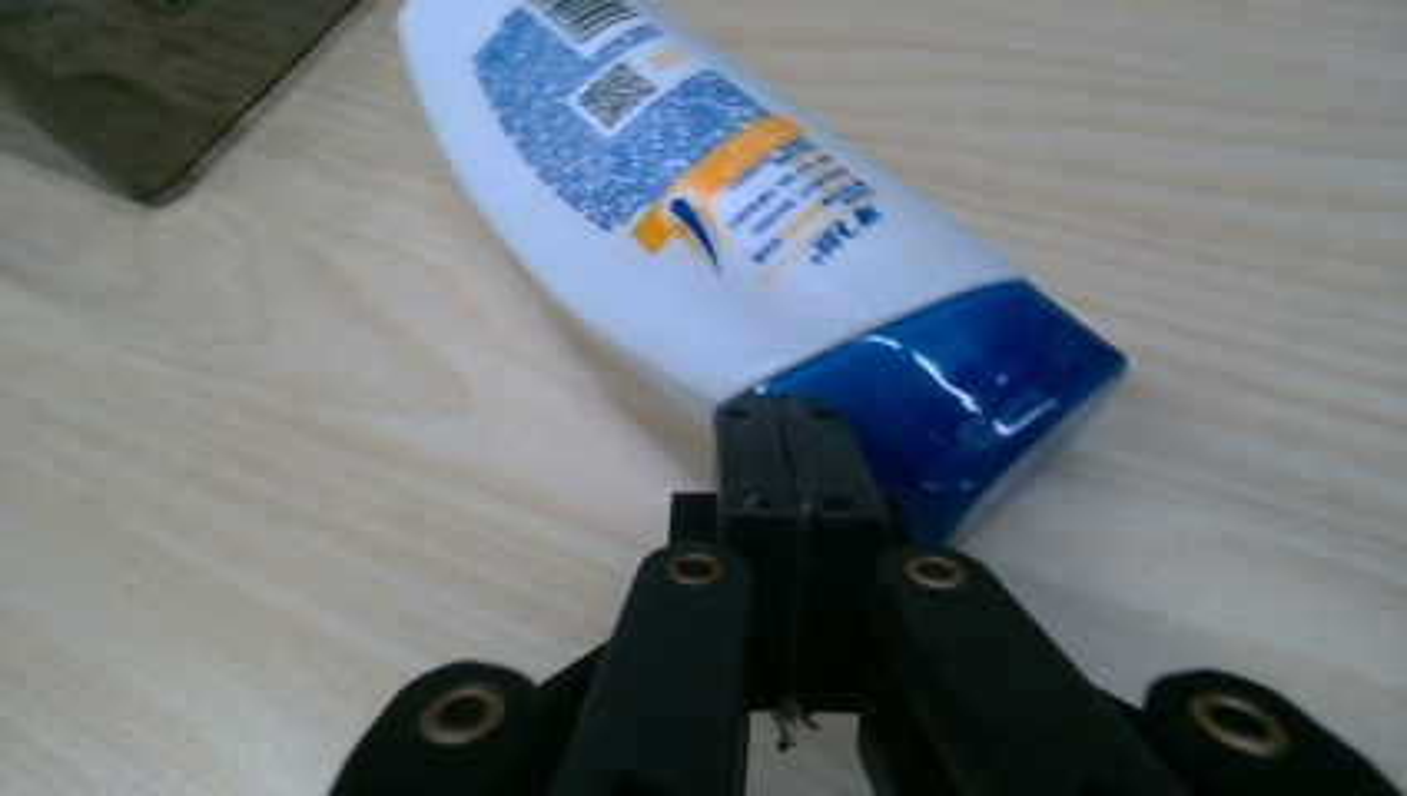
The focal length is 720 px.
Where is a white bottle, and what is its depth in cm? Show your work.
Pixel: (764, 273)
Endpoints: (635, 368), (813, 120)
Size in the image = √((813 - 635)² + (368 - 120)²) = 305 px
Real size ≈ 5.5 cm
Depth = focal length × real size / size in the image = 720 × 5.5 / 305 = 13.0 cm
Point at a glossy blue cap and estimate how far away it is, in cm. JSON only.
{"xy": [970, 386], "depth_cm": 11.0}
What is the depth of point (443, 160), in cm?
18.5
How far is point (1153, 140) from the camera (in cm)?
15.7
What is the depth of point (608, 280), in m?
0.132
